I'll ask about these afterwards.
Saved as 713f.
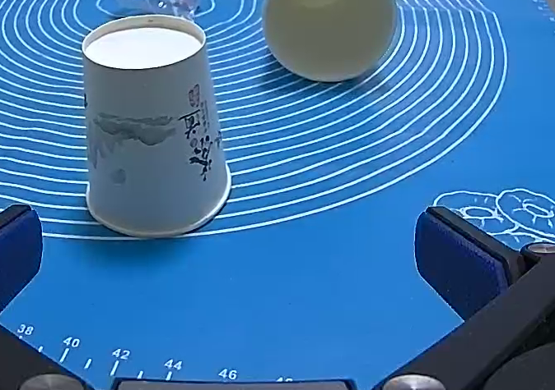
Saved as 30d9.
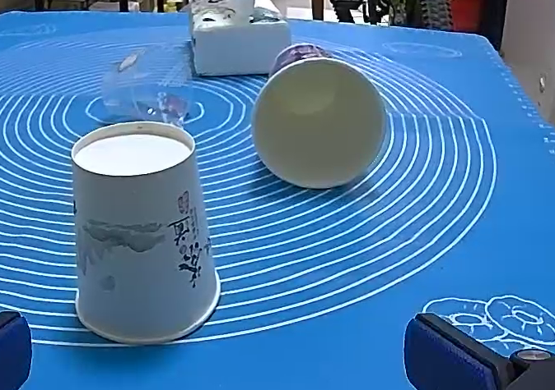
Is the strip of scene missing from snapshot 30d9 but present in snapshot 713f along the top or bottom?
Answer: Bottom
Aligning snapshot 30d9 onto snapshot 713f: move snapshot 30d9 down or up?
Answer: Up
